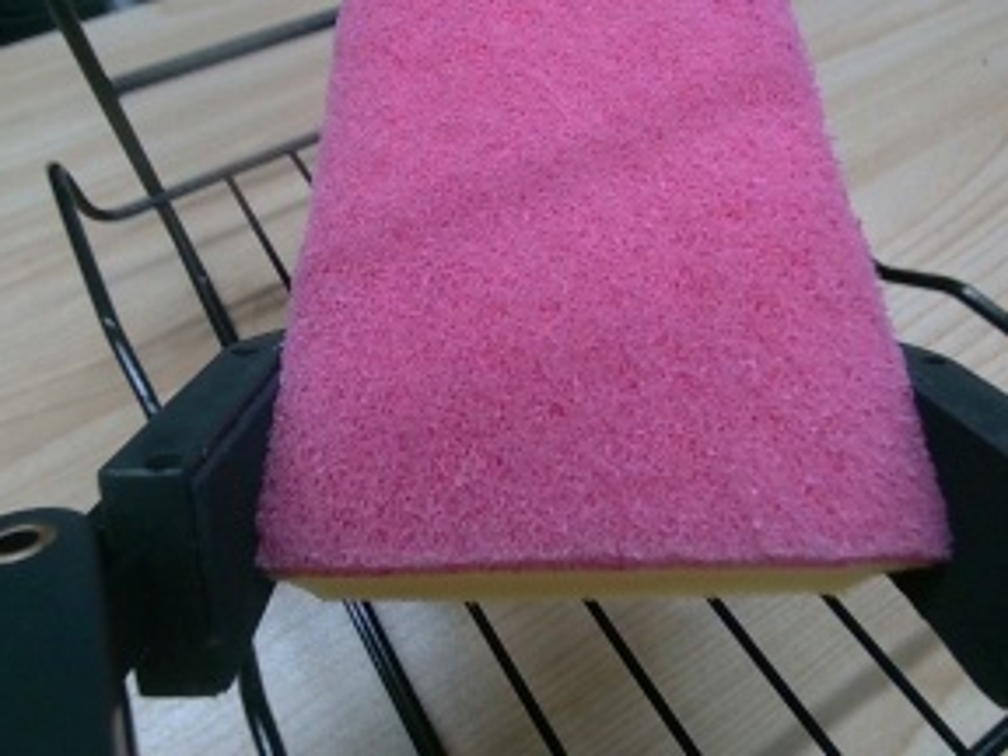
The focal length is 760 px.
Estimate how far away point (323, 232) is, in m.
0.084
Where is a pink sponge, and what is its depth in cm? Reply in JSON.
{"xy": [596, 393], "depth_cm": 7.2}
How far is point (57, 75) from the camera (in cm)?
28.2
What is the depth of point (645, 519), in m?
0.067
